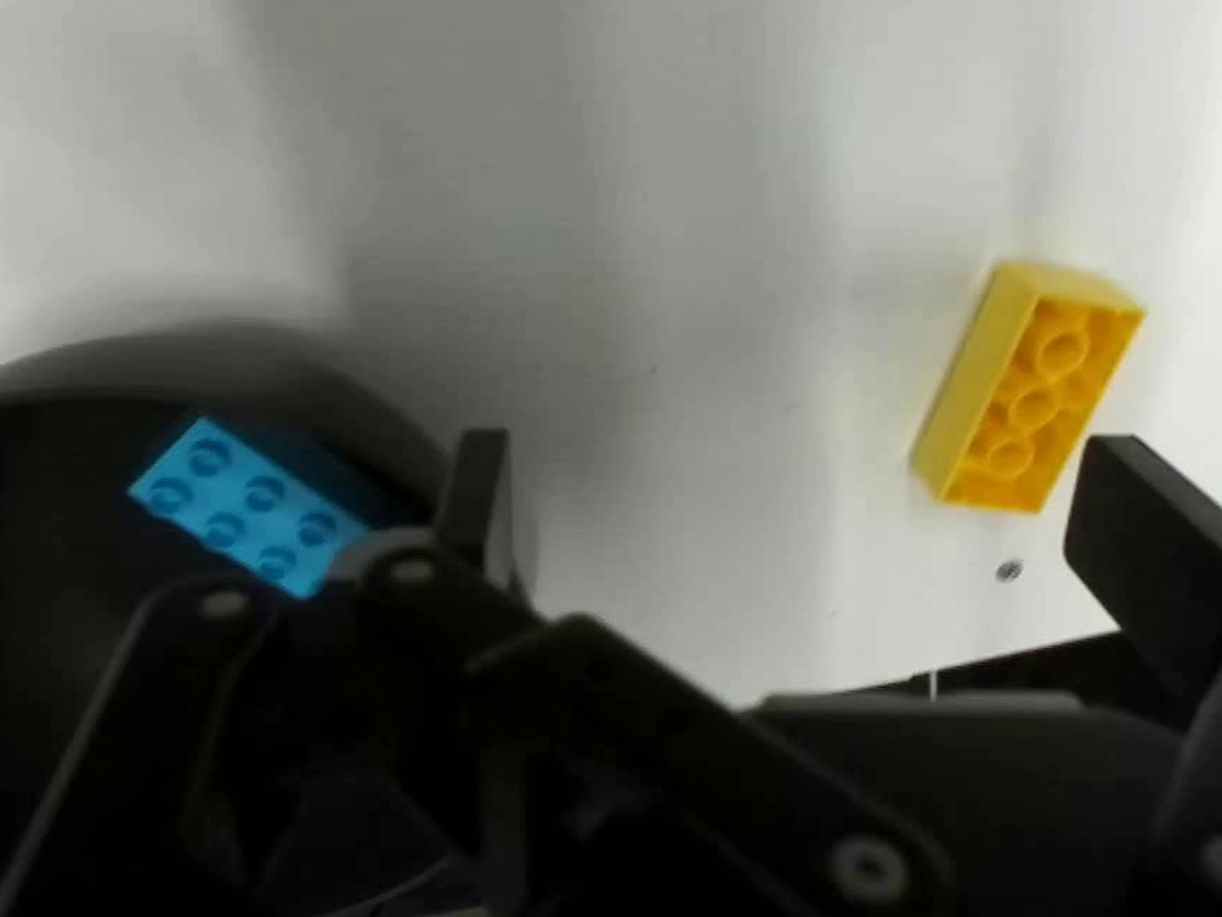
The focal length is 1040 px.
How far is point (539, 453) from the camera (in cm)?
28.7
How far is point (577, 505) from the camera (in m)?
0.298
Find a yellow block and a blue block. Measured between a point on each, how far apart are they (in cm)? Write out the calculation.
Yellow block: pixel (1055, 320), depth ~ 26.4 cm
Blue block: pixel (214, 487), depth ~ 25.8 cm
Difference across the image ~ 21.6 cm
Depth difference = 26.4 - 25.8 = 0.6 cm
Total distance = sqrt(difference across the image**2 + depth difference**2) = sqrt(21.6**2 + 0.6**2) = 21.6 cm
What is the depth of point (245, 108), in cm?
22.9
